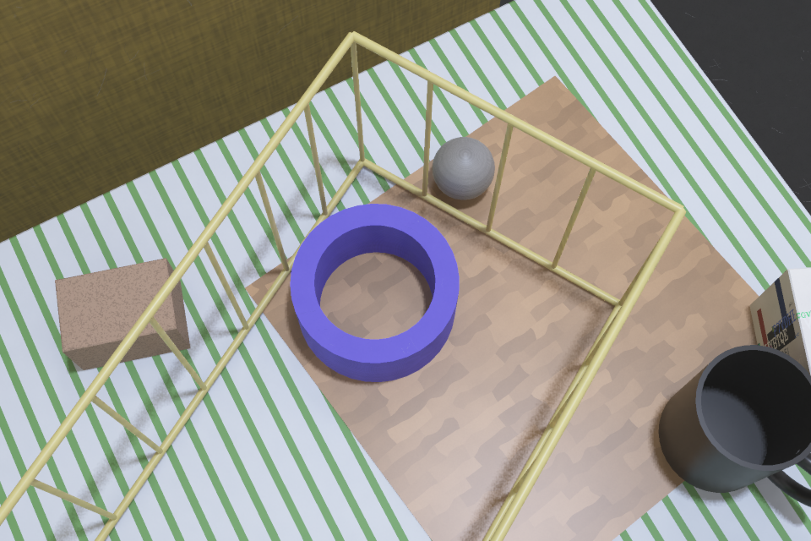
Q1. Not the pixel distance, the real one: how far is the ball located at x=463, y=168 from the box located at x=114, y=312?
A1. 24.2 cm.

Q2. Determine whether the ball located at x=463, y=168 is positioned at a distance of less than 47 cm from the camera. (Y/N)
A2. N.

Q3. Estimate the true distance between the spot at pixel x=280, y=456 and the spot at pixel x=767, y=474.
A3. 29.4 cm.

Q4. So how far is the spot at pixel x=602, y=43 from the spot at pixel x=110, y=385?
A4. 42.7 cm.

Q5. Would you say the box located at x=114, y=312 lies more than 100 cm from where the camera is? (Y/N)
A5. N.

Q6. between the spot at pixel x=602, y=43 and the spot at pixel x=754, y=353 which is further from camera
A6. The spot at pixel x=602, y=43.

